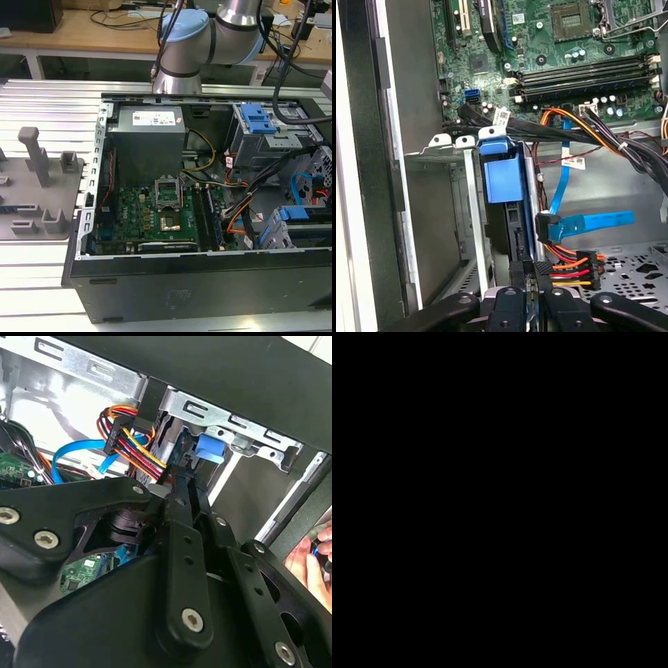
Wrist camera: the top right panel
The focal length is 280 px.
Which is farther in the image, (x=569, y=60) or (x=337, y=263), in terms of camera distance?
(x=337, y=263)

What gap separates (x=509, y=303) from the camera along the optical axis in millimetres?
102

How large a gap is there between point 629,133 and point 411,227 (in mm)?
248

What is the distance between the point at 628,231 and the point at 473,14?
307mm

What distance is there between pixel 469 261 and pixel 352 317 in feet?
0.598

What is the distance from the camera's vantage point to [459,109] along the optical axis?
0.911 feet

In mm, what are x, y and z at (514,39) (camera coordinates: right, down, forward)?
(15, -143, 308)

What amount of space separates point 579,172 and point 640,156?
0.288ft

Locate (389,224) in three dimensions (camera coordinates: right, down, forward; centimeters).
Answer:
(-6.7, 3.5, 16.5)

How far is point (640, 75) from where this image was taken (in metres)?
0.283

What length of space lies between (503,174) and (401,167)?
62 millimetres

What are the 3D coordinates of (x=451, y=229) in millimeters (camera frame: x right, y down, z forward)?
(-57, 71, 308)

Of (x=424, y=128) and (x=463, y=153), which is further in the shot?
(x=424, y=128)

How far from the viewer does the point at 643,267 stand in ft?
0.869

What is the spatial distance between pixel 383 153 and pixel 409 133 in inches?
1.92

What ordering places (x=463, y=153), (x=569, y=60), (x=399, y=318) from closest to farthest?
(x=399, y=318) → (x=463, y=153) → (x=569, y=60)

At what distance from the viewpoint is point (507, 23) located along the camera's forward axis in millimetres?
314

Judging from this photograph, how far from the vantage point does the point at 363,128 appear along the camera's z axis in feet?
0.547

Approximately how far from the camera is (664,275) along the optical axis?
0.792 ft

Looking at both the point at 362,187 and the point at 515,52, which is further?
the point at 515,52

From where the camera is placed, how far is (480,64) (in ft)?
1.040

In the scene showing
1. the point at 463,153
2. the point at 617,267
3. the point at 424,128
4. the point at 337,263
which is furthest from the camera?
the point at 337,263

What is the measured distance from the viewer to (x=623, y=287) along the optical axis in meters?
0.231
